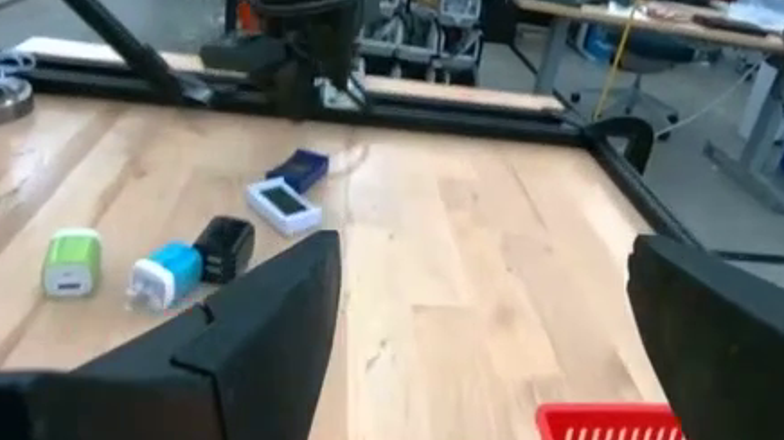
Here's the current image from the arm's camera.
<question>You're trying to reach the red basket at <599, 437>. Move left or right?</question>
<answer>right</answer>
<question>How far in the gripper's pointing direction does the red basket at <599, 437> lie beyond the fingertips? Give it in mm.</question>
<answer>121 millimeters</answer>
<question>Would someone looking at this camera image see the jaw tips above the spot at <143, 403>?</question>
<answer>yes</answer>
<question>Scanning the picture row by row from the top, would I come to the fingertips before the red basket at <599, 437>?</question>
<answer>yes</answer>
